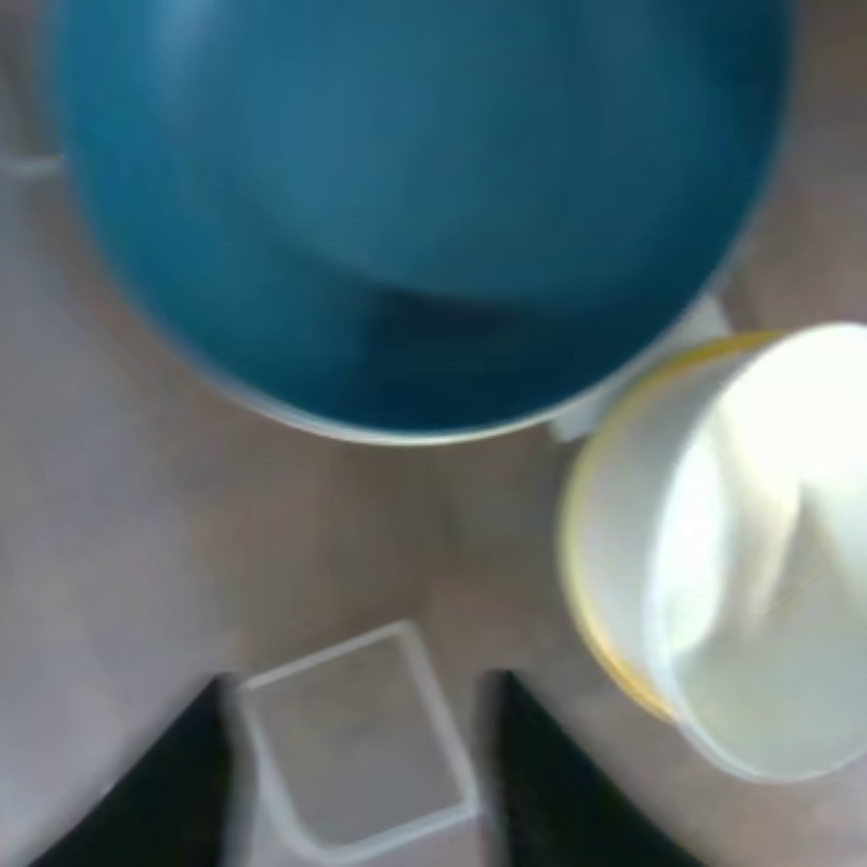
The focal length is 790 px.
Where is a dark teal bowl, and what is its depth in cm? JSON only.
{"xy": [420, 191], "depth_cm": 26.2}
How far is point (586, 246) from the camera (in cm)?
24.8
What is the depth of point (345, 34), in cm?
25.7
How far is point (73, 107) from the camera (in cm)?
22.3
